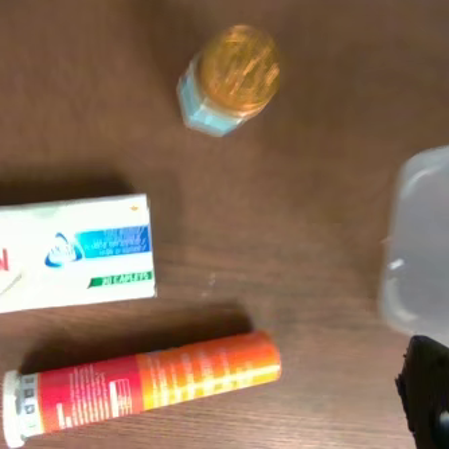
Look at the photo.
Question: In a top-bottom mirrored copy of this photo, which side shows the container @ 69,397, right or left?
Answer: Left.

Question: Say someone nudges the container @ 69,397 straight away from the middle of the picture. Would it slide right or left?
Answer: Left.

